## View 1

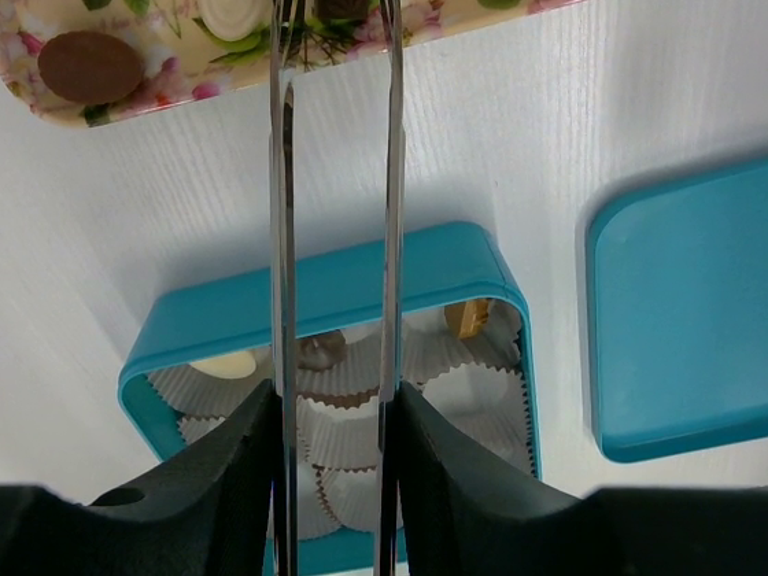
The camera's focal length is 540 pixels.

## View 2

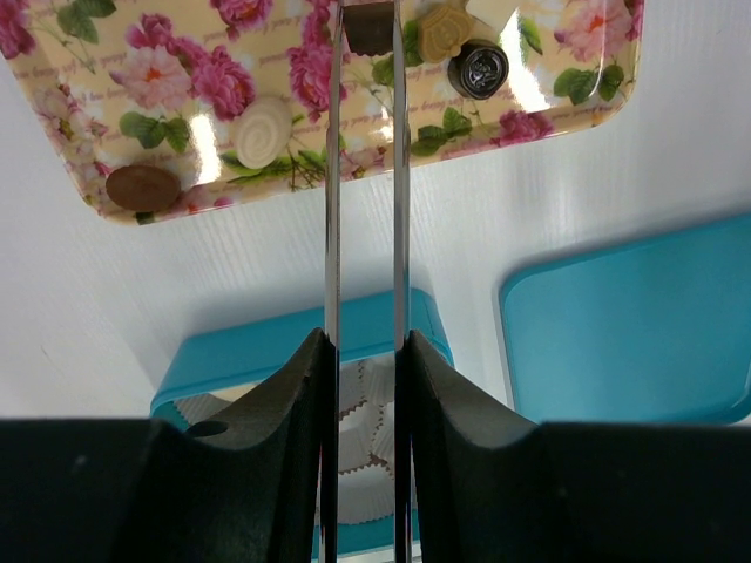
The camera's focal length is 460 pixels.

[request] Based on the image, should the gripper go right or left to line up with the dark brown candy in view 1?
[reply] left
